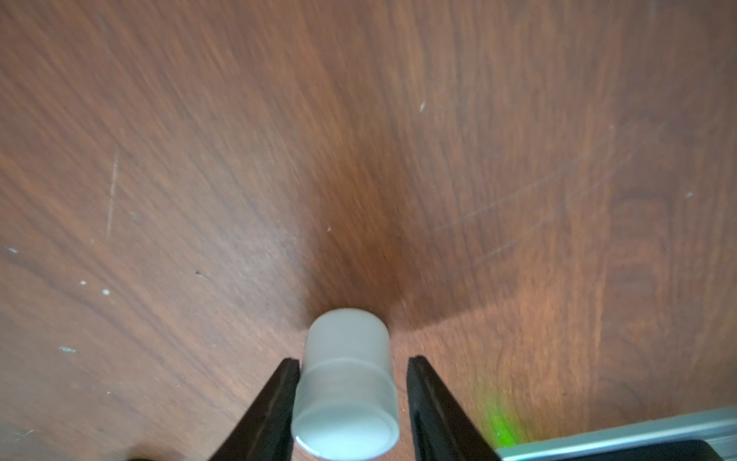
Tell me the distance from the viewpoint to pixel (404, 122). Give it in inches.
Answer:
3 in
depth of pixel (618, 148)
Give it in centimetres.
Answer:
7 cm
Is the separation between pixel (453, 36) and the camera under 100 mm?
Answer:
Yes
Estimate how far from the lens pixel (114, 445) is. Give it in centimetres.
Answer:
16 cm
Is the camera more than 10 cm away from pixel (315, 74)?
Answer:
No
